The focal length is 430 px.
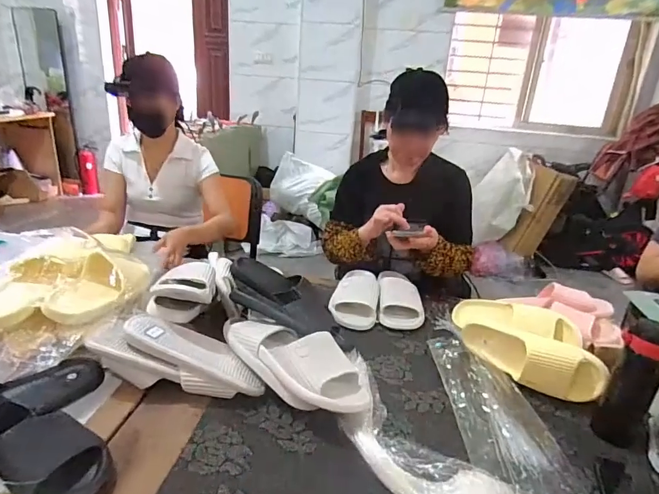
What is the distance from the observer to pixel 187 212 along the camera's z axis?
1535 mm

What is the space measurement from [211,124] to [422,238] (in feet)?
6.80

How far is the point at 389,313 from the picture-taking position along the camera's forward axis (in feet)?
3.33

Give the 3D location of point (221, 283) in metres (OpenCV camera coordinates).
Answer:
(-0.232, 0.079, 0.916)

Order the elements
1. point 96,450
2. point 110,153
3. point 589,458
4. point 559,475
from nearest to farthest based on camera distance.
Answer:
point 96,450
point 559,475
point 589,458
point 110,153

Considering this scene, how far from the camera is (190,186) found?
1.49m

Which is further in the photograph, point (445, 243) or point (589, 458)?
point (445, 243)

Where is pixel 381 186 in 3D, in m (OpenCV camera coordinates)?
(0.159, -0.188, 1.320)

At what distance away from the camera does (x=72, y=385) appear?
678mm

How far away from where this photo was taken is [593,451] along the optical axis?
71.9 centimetres

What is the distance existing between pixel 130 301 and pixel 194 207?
0.74 meters

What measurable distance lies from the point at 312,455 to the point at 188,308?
1.214ft

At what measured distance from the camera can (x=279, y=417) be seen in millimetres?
704

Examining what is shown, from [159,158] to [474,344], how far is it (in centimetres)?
115.0

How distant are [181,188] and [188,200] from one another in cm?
4.9

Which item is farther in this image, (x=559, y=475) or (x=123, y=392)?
(x=123, y=392)

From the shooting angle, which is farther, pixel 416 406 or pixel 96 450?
pixel 416 406

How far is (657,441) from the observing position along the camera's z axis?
2.367 feet

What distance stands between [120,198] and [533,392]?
53.11 inches

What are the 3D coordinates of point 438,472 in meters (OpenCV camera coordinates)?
(0.151, 0.311, 0.592)

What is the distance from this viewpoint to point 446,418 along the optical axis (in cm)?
73.9

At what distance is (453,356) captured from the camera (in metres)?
0.90

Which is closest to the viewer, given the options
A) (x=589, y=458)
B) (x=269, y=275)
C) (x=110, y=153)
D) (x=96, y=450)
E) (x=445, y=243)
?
(x=96, y=450)
